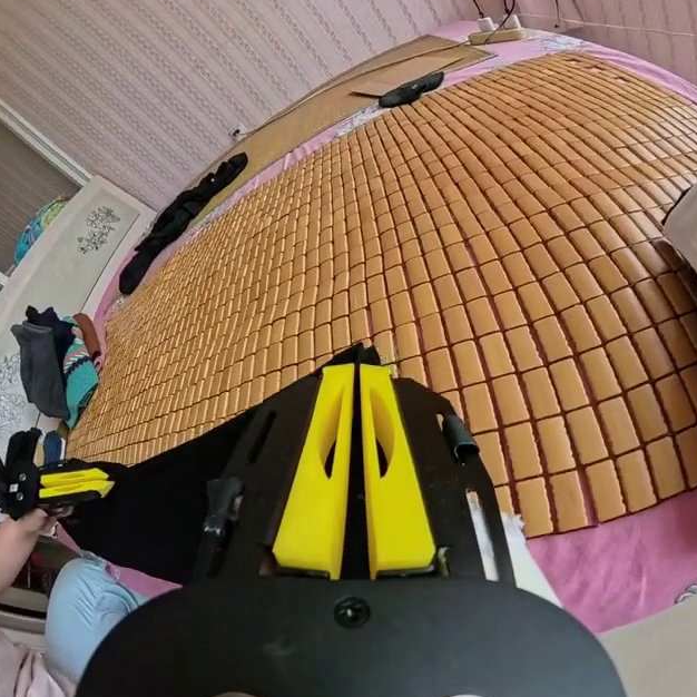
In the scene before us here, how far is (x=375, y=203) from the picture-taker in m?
0.448

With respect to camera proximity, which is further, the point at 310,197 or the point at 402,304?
the point at 310,197

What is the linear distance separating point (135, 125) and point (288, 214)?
1660mm

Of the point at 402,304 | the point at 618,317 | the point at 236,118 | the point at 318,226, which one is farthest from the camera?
the point at 236,118

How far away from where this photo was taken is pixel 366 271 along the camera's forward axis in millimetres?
379

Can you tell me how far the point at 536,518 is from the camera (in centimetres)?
17.2

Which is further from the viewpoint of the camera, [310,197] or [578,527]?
[310,197]

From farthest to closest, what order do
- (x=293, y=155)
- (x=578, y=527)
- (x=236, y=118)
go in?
(x=236, y=118), (x=293, y=155), (x=578, y=527)

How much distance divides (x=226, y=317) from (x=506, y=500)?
0.510m

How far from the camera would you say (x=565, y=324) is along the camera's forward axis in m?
0.223

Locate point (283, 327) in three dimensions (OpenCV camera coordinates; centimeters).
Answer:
(-8.7, -2.8, 41.3)

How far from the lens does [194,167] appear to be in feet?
5.254

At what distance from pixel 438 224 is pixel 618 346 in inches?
9.64

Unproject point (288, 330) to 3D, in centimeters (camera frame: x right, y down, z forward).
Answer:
(-7.8, -2.4, 40.2)

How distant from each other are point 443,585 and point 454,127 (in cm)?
62.0

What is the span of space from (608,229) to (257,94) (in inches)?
71.25

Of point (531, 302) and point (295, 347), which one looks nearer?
point (531, 302)

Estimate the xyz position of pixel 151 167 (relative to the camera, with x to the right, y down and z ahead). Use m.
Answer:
(-1.204, -1.124, 1.530)

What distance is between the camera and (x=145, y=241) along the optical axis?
112.3 cm

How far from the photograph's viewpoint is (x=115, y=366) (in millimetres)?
808

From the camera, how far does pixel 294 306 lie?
424 millimetres

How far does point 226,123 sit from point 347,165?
1.411 meters

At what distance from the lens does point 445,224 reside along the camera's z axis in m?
0.349
